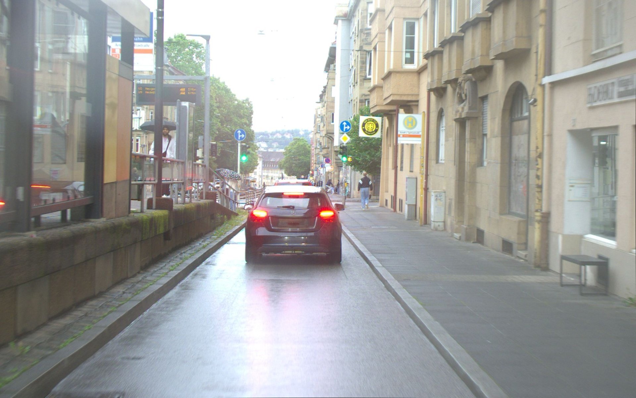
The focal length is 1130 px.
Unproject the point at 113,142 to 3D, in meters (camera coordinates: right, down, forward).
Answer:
(-2.43, -0.63, 13.61)

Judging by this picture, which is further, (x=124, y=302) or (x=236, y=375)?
(x=124, y=302)

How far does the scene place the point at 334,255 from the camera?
804 inches

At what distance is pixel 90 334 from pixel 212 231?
55.1 feet

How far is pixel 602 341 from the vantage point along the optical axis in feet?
35.0

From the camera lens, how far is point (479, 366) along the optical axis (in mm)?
8891

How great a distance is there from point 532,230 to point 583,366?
12.1m

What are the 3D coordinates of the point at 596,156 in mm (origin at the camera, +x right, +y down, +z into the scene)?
(4312, -594, 17416)

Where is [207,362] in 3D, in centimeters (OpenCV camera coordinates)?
(-93, 142, 971)

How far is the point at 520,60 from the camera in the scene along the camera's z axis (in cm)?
2206

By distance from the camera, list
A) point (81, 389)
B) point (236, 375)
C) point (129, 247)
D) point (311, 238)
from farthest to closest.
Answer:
point (311, 238) > point (129, 247) > point (236, 375) > point (81, 389)

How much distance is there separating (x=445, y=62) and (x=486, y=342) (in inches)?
886

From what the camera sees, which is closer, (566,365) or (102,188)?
(566,365)

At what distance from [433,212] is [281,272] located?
53.7 feet

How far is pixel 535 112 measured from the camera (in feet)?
71.8

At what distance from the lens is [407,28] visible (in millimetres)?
39626

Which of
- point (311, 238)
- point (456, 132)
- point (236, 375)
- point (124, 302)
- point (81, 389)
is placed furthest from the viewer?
point (456, 132)

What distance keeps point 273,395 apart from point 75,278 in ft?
12.6

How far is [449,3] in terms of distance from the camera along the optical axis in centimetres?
3164

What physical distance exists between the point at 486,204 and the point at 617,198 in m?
9.69

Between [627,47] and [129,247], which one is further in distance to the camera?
[627,47]

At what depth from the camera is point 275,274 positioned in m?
19.7

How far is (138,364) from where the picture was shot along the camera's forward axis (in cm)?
953
